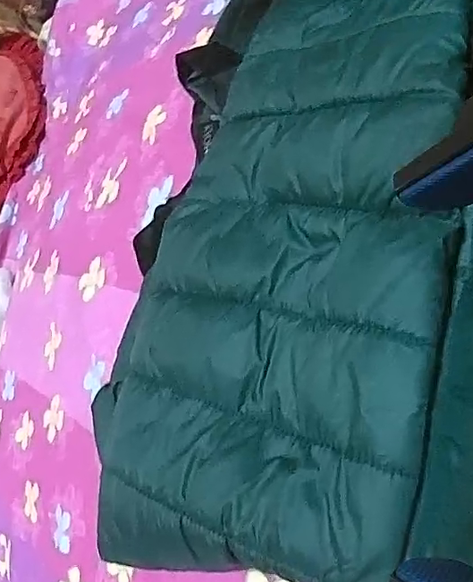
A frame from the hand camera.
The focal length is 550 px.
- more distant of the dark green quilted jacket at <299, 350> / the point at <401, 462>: The dark green quilted jacket at <299, 350>.
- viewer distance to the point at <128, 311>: 0.413m.
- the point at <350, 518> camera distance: 0.181m.
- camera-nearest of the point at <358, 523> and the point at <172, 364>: The point at <358, 523>.
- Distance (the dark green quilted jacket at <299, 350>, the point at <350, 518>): 0.067m.
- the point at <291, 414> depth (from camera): 0.208m.
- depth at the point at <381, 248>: 0.200m.
